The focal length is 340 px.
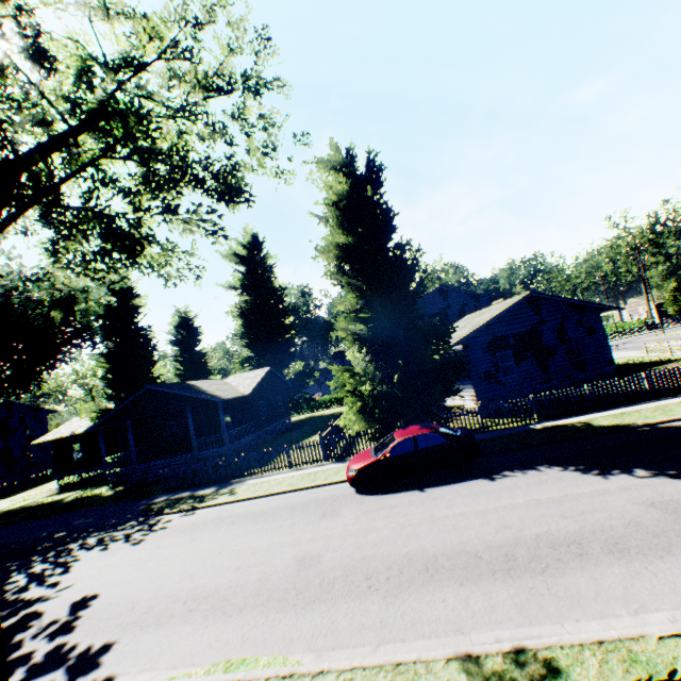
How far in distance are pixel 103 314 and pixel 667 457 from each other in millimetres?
40149

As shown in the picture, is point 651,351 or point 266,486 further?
point 651,351

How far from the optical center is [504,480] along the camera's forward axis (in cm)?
1043

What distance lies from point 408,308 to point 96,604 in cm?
1450

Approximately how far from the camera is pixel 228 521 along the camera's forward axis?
40.4 feet

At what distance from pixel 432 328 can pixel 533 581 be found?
36.5 feet

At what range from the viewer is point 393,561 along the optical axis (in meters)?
7.50

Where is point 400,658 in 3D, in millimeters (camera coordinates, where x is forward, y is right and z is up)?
(4879, 861, -4551)

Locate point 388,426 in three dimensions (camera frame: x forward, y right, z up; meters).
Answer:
(16.44, 2.34, -4.14)

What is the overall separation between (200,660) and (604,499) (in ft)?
29.9

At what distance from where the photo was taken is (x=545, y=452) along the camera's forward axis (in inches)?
474

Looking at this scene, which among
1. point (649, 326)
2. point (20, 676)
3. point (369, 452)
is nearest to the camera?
point (20, 676)

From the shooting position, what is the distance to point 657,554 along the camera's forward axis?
5.91 metres

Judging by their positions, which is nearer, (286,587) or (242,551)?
(286,587)

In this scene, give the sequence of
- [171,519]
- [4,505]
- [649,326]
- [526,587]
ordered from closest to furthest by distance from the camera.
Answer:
[526,587] < [171,519] < [4,505] < [649,326]

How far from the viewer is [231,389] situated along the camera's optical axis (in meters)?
29.0

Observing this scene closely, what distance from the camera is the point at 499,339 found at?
67.3ft

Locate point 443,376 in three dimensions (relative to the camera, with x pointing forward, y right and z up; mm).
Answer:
(16062, 4844, -1682)

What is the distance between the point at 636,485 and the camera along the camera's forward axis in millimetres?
8344

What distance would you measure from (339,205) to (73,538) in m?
19.1

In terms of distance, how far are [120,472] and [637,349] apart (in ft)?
163

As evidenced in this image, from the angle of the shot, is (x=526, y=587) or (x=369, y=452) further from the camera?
(x=369, y=452)

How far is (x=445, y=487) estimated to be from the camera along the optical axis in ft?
35.8
